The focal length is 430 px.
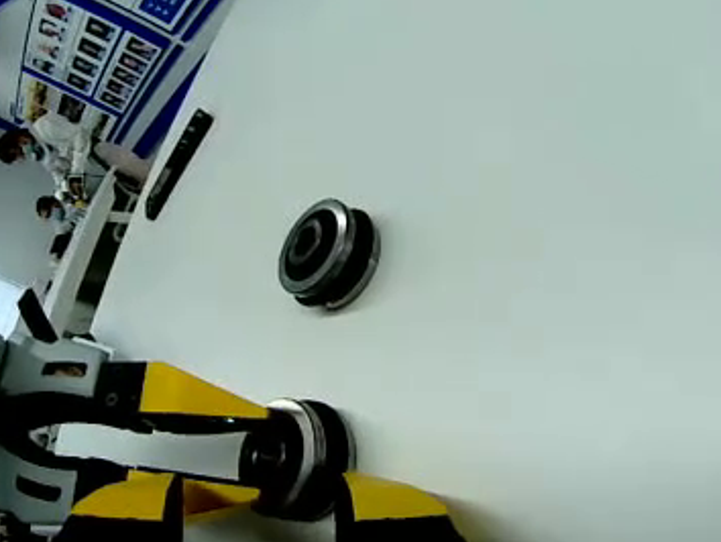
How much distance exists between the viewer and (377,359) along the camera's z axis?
14.6 centimetres

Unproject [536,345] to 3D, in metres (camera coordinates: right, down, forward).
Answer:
(0.048, 0.019, 0.107)

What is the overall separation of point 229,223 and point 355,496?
0.802 ft

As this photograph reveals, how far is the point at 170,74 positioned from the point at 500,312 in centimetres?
316.2

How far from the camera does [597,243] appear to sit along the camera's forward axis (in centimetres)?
10.5

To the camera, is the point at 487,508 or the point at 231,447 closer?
the point at 487,508

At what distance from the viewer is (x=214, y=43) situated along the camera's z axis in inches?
32.24

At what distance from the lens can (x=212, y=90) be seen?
56.9 centimetres

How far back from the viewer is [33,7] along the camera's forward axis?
1.906m

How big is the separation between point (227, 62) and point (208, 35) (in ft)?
7.257

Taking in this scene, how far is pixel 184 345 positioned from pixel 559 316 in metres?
0.240

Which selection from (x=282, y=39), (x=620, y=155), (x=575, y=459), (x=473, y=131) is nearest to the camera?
(x=575, y=459)

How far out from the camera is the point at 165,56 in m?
2.461

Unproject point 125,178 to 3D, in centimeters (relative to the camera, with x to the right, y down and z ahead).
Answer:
(-117.4, -48.5, 192.0)

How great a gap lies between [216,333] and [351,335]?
0.378 ft

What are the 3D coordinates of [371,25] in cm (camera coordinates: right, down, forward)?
(1.6, -16.6, 26.1)

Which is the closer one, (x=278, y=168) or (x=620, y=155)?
(x=620, y=155)

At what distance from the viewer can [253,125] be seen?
1.161ft

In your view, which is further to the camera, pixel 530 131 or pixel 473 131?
pixel 473 131

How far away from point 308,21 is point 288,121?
15.8 cm

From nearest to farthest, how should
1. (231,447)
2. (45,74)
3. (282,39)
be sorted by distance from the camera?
1. (231,447)
2. (282,39)
3. (45,74)

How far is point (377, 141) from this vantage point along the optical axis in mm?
202

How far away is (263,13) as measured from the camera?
0.555 metres
